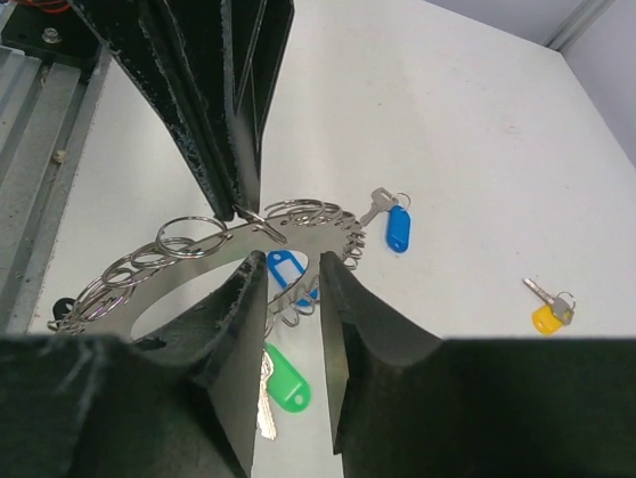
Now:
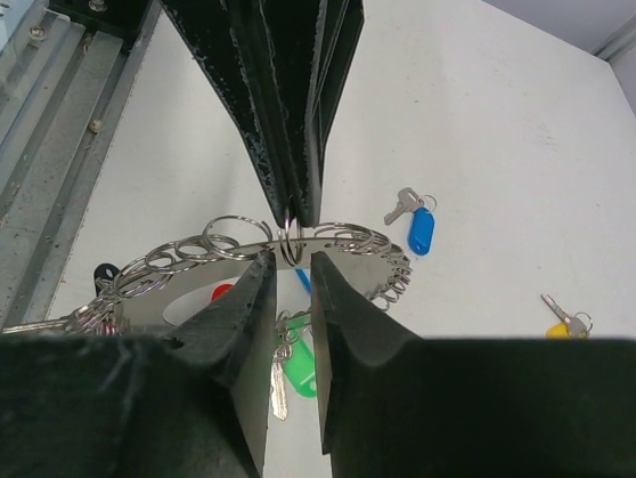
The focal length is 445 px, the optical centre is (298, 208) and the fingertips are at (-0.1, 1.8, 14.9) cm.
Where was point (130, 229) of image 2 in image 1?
[102, 256]
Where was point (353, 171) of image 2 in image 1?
[324, 177]
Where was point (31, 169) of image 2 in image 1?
out of view
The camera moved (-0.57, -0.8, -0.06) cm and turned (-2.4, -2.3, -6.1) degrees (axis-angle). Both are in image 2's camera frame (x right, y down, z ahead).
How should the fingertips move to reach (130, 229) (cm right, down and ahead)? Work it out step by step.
In image 1: (102, 256)
Lens distortion: small
With the camera's turn undone = (102, 256) rotated by (2.4, 2.3, 6.1) degrees = (121, 217)
Shift in y = 217 − 229 = -12 px
Pixels from centre = 217 − 208 = 9 px
Depth = (focal length × move down − pixels from centre × move ahead) ÷ shift = (445 × (-0.8) − 9 × (-0.06)) ÷ (-12) = (-356 − (-0.54)) ÷ (-12) = -355.46 ÷ (-12) = 29.6 cm
Right of the camera = (x − centre x) × depth ÷ focal length = (130 − 298) × 29.6 ÷ 445 = -11.2 cm
Down from the camera = (y − centre y) × depth ÷ focal length = (229 − 208) × 29.6 ÷ 445 = 1.4 cm
From the fingertips = (right, down, depth) − fingertips = (-11.2, 1.4, 29.6) − (-0.1, 1.8, 14.9) = (-11.1, -0.4, 14.7) cm
Is that point where the fingertips would close? no
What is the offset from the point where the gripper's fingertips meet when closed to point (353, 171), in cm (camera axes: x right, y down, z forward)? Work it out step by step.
In image 1: (324, 177)
Lens distortion: small
With the camera's turn undone = (324, 177) rotated by (2.4, 2.3, 6.1) degrees = (346, 162)
Shift in y = 162 − 171 = -9 px, too small to triangulate
Depth ≈ 39.1 cm
Right of the camera = (x − centre x) × depth ÷ focal length = (353 − 298) × 39.1 ÷ 445 = 4.8 cm
Down from the camera = (y − centre y) × depth ÷ focal length = (171 − 208) × 39.1 ÷ 445 = -3.3 cm
From the fingertips = (right, down, depth) − fingertips = (4.8, -3.3, 39.1) − (-0.1, 1.8, 14.9) = (4.9, -5.1, 24.2) cm
Is that point where the fingertips would close? no
